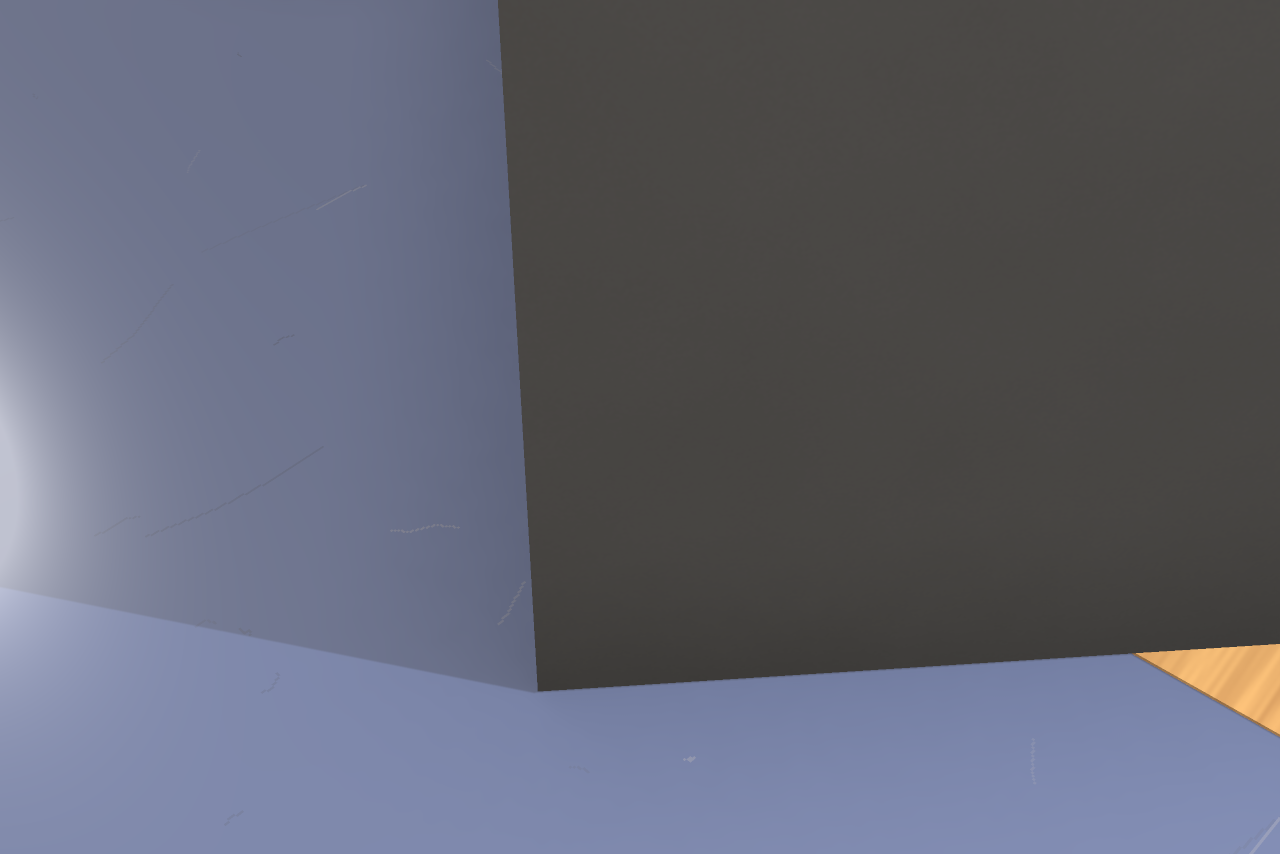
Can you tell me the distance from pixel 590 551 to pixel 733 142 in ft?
0.254

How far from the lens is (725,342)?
230mm

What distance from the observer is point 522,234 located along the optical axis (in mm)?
214

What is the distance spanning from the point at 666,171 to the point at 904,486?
71mm

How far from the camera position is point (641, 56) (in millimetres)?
197

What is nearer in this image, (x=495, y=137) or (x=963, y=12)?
(x=963, y=12)

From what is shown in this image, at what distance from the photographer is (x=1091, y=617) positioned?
11.09 inches

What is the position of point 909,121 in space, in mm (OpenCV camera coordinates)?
(33, -37, 207)

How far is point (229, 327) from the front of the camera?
34.8 centimetres

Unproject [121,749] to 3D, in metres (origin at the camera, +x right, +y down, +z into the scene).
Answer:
(-0.084, 0.052, 0.275)

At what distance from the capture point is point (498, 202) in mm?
378

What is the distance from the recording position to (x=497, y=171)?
38.6cm

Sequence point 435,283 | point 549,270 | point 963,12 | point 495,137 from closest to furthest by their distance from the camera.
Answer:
point 963,12
point 549,270
point 435,283
point 495,137

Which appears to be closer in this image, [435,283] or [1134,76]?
[1134,76]

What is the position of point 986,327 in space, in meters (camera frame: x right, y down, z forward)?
(0.048, -0.014, 0.232)

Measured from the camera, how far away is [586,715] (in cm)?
28.1

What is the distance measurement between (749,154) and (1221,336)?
3.04 inches

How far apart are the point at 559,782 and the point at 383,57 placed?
215mm

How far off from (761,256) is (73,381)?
0.569ft

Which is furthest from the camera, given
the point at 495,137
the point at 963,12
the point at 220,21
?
the point at 220,21

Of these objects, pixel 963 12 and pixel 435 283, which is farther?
pixel 435 283

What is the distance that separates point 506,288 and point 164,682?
11.5 cm

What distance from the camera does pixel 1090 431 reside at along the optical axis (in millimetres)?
249
